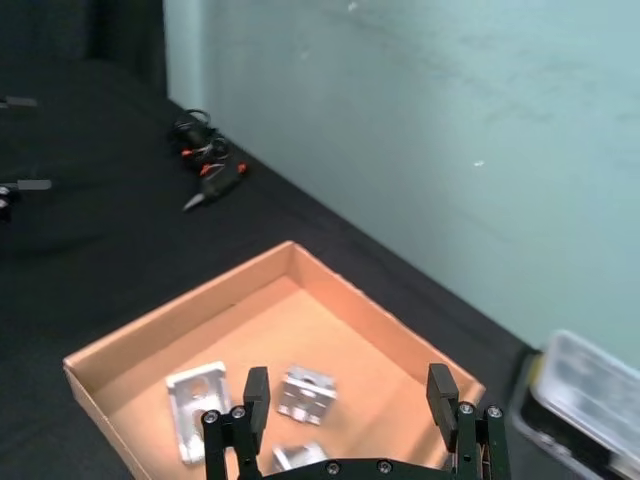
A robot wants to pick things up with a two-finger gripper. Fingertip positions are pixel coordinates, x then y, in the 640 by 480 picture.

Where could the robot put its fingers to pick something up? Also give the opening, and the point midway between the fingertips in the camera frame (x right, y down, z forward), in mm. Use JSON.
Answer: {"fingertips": [[255, 405], [343, 399]], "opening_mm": 65, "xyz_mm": [-13, 116, 282]}

